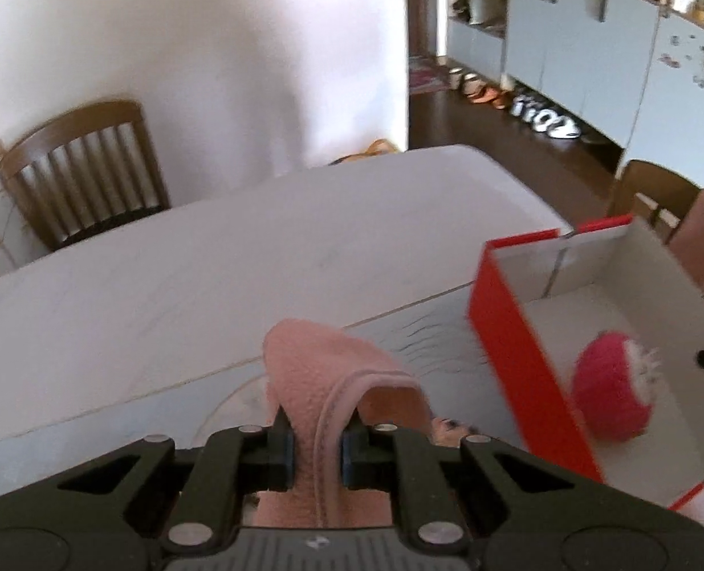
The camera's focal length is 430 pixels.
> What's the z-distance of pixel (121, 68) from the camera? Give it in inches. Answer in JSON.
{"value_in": 34.6}
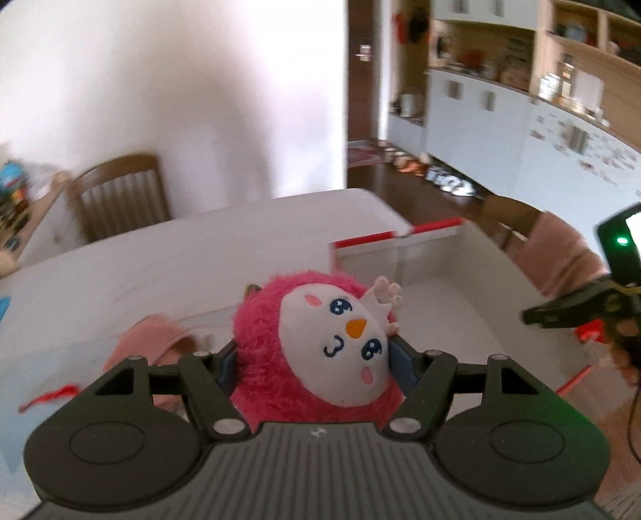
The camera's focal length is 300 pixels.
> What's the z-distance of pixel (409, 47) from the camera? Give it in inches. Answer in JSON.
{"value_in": 87.9}
